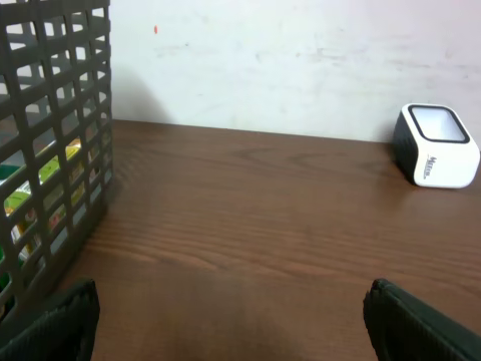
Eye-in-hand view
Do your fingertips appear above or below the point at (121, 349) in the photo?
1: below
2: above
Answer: 2
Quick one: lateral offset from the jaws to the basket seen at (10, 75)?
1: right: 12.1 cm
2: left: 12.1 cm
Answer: 2
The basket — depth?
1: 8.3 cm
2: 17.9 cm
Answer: 2
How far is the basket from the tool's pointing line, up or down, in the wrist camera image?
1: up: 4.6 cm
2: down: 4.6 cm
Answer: 1
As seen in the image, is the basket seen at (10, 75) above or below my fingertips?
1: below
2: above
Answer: 2
